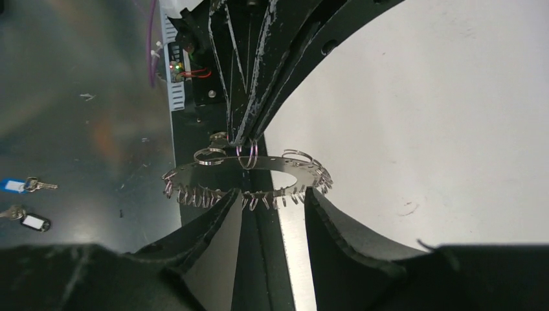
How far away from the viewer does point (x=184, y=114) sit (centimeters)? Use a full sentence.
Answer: Seen from the camera, point (x=184, y=114) lies at a depth of 51.8 cm.
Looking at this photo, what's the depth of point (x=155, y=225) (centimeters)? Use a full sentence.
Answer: From the viewpoint of this photo, point (x=155, y=225) is 47.2 cm away.
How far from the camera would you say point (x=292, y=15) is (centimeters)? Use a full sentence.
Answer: The distance from the camera to point (x=292, y=15) is 12.0 cm.
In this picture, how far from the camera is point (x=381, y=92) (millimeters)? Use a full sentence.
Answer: In camera coordinates, point (x=381, y=92) has a depth of 549 mm.
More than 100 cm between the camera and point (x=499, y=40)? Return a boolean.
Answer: false
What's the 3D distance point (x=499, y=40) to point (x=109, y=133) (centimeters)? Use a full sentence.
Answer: The distance of point (x=499, y=40) from point (x=109, y=133) is about 81.3 cm.
